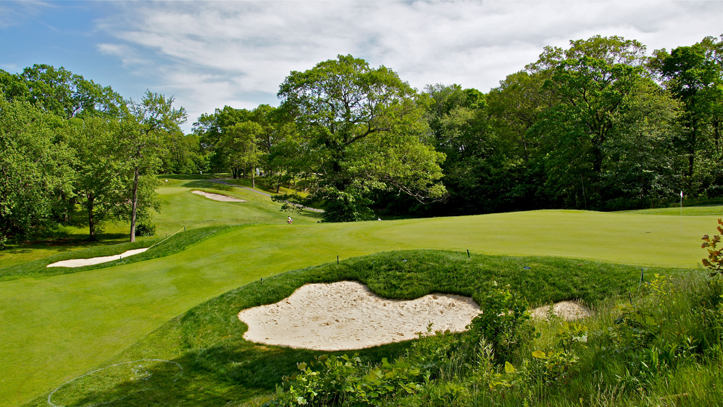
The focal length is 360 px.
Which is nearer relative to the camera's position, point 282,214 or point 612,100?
point 612,100

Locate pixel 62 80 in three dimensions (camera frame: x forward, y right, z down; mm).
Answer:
(57969, -47633, -19611)

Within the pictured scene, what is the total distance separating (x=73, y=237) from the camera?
30438 millimetres

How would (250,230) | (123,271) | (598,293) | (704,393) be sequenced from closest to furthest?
(704,393)
(598,293)
(123,271)
(250,230)

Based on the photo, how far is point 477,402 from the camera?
313cm

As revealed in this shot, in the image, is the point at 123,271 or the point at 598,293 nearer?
the point at 598,293

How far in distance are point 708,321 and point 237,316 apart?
8856mm

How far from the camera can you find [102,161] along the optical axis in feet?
88.5

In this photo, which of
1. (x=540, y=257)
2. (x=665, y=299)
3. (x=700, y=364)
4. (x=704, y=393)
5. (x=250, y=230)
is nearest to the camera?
(x=704, y=393)

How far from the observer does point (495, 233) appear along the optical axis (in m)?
13.4

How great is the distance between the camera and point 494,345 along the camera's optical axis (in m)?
4.57

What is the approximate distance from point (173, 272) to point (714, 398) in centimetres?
1419

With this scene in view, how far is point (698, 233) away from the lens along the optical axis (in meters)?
10.6

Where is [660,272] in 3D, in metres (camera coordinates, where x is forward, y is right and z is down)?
(7.08, 5.82, 1.34)

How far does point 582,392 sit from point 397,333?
4855 mm

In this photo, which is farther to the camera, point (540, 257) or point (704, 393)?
point (540, 257)

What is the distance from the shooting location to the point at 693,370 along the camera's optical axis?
2852 mm

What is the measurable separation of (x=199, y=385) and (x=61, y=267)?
14.2 meters

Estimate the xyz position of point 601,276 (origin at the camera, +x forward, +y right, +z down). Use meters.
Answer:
(7.91, 5.22, 1.59)

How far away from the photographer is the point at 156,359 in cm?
737

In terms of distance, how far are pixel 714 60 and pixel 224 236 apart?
41.4 meters

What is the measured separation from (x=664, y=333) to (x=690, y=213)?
21496mm

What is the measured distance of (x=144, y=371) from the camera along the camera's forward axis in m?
6.92
